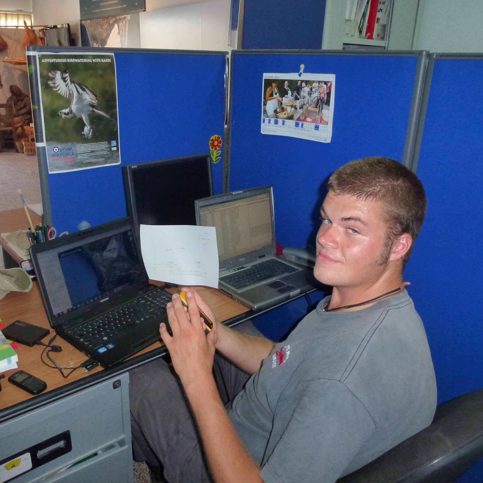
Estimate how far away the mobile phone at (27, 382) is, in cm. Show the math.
Opposite edges: (12, 374), (43, 390)
Real size across the view ≈ 8.8 cm
Apparent size = √((43 - 12)² + (390 - 374)²) = 35 px
Focal length ≈ 440 px
Depth = focal length · real size / apparent size = 440 · 8.8 / 35 = 110.6 cm
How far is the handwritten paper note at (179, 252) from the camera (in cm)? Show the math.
Opposite edges: (142, 256), (218, 256)
Real size across the view ≈ 26.9 cm
Apparent size = 218 - 142 = 76 px
Depth = focal length · real size / apparent size = 440 · 26.9 / 76 = 155.7 cm
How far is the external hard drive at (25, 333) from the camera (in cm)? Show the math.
Opposite edges: (2, 330), (49, 333)
Real size across the view ≈ 13.9 cm
Apparent size = √((49 - 2)² + (333 - 330)²) = 47 px
Depth = focal length · real size / apparent size = 440 · 13.9 / 47 = 130.1 cm
